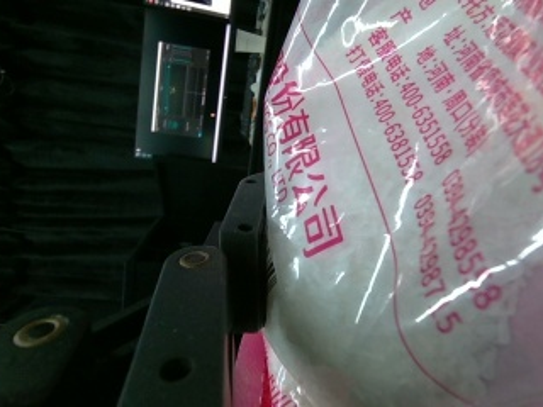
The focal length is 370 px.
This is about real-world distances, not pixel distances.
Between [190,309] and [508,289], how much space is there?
0.06 metres

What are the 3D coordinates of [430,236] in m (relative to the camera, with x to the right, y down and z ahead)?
(0.030, 0.006, 0.067)

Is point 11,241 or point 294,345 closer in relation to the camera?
point 294,345

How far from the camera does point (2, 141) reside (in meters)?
1.88

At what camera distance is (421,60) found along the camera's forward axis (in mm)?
80

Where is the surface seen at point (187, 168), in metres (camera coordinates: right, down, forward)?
(-0.362, -0.151, 1.648)

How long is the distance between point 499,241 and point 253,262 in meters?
0.06

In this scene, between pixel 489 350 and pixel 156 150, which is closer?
pixel 489 350

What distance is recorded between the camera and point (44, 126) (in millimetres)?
1869

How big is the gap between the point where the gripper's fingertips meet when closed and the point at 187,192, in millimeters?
1686

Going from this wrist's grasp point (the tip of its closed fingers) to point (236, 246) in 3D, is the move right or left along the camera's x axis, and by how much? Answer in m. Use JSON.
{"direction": "left", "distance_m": 0.024}

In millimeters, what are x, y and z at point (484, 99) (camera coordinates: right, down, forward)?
(42, -21, 69)

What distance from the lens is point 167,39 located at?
1527 millimetres

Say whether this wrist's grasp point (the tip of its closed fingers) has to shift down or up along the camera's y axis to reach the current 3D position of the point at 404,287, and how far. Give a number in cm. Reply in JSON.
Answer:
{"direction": "down", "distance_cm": 2.0}

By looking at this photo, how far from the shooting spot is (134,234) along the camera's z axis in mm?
2012

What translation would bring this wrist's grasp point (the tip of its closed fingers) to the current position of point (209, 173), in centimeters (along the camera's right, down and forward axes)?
(-28.3, -12.5, 154.2)

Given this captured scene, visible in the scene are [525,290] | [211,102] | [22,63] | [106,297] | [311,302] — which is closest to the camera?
[525,290]

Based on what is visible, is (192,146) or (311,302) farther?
(192,146)

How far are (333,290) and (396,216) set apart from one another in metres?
0.02

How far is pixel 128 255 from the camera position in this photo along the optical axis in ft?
6.68

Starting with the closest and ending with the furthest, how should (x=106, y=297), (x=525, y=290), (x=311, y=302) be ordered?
1. (x=525, y=290)
2. (x=311, y=302)
3. (x=106, y=297)

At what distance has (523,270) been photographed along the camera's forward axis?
2.22 inches

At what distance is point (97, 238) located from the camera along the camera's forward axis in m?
2.01

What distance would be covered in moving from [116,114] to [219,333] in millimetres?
1995

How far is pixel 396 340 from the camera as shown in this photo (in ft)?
0.22

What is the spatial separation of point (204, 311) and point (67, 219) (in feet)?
7.13

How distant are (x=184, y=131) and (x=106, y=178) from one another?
0.60 metres
